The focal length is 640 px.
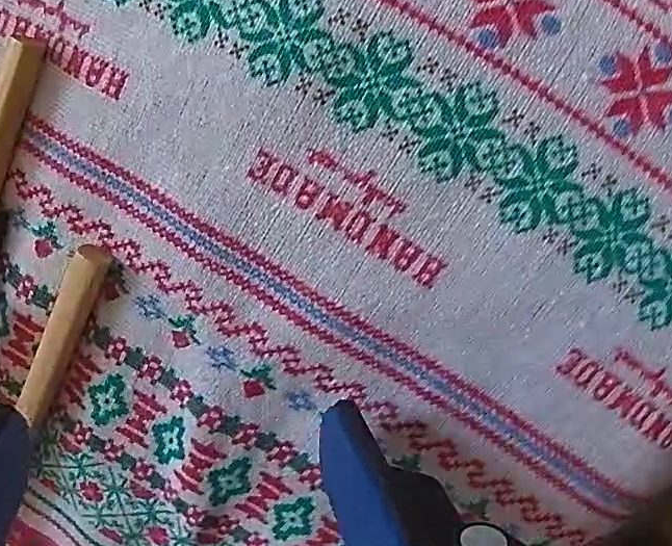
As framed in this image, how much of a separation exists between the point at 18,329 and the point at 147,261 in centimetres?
4.3

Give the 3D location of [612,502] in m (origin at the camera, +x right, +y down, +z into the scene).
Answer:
(0.066, 0.051, 0.131)

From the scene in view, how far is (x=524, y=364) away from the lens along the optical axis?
125mm

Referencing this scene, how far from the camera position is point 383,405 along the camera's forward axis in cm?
13.3

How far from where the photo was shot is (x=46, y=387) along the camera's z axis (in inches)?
5.58

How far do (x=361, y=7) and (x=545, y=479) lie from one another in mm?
103

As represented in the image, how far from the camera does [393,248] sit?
12.1 centimetres

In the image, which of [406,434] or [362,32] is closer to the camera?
[362,32]

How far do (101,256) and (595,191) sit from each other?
0.101 metres

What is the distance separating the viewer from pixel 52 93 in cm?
12.2

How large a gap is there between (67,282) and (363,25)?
83mm

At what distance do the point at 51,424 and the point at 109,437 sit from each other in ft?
0.058

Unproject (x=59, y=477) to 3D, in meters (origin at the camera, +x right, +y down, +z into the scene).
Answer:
(-0.073, 0.057, 0.157)

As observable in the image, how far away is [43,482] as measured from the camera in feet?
0.523

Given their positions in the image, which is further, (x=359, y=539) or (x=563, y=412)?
(x=563, y=412)

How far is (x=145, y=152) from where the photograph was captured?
12.3 cm

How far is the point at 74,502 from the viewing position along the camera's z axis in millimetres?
159

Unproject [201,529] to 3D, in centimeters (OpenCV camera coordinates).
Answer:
(-3.2, 6.6, 15.2)

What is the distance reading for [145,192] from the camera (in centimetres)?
12.6

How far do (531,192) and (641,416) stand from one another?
0.054 m

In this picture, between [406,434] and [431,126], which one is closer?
[431,126]
